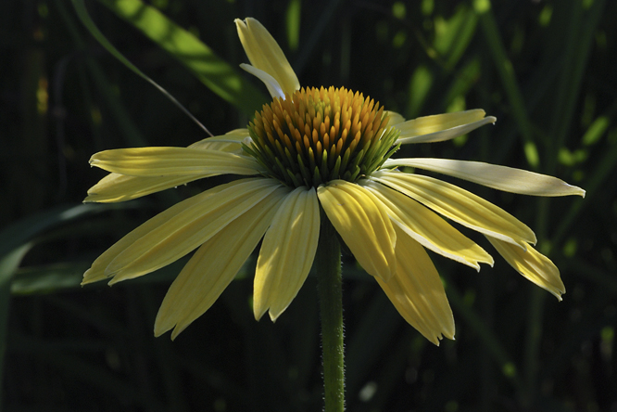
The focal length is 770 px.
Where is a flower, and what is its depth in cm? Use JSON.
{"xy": [309, 181], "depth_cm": 14.4}
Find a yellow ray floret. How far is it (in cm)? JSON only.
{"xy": [495, 176], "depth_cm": 13.9}
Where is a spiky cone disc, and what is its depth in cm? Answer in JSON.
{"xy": [321, 136], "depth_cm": 14.7}
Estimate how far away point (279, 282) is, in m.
0.120
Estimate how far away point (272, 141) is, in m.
0.147
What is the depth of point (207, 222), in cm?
13.2
